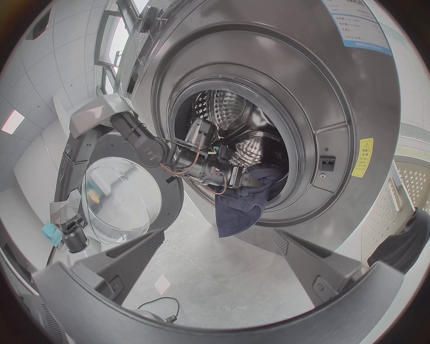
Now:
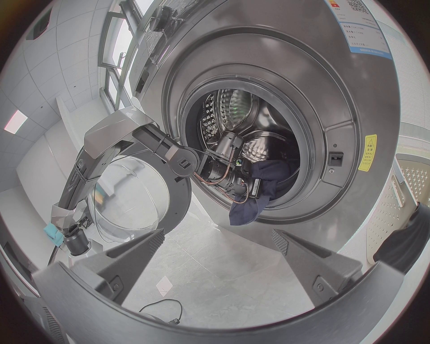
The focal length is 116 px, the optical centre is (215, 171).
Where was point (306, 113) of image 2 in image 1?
[295, 115]
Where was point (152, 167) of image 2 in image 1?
[144, 169]
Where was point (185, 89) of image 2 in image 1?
[173, 90]
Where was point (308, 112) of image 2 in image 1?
[297, 113]
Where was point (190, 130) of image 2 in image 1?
[181, 131]
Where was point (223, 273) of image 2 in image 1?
[217, 273]
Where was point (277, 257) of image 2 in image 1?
[270, 257]
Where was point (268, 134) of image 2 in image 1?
[262, 134]
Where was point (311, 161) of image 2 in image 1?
[301, 165]
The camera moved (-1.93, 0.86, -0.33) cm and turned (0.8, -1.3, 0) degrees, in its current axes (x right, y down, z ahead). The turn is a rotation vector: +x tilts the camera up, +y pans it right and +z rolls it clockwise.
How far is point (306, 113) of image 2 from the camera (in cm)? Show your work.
Same point in image 1: (295, 115)
Lens distortion: too large to triangulate
Estimated depth ≈ 11.9 cm
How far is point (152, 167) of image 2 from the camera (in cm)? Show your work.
Same point in image 1: (144, 169)
Lens distortion: too large to triangulate
Estimated depth ≈ 33.9 cm
